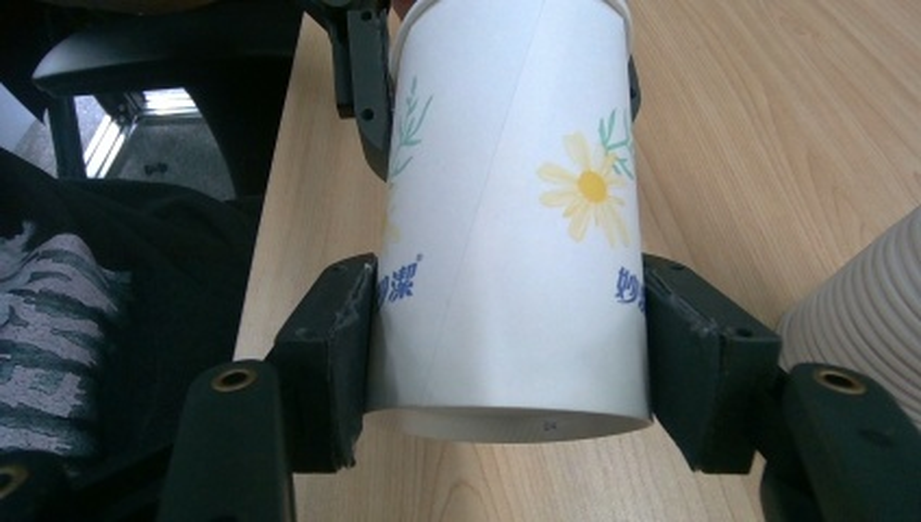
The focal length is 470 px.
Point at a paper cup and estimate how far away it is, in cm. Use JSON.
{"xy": [509, 342], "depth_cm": 7.1}
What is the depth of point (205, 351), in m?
0.254
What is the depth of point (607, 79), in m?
0.087
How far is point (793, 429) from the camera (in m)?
0.061
